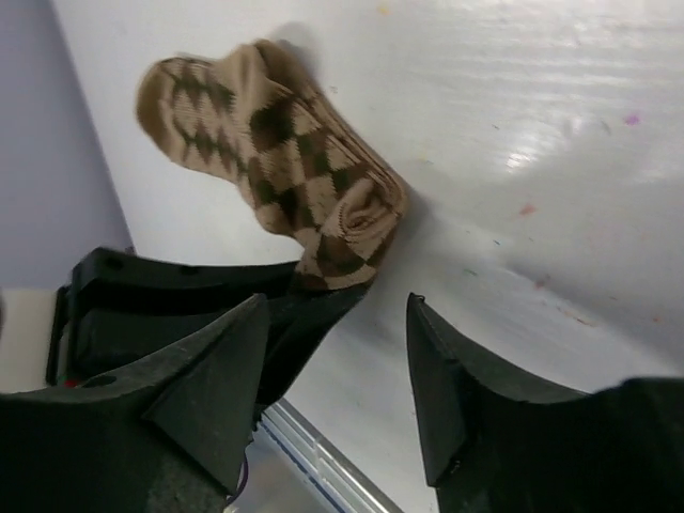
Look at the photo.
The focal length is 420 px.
- What direction, left or right, puts the gripper in line with the tan argyle sock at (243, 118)?
- left
- how far ahead of the gripper tips is the tan argyle sock along its axis
- 106 millimetres
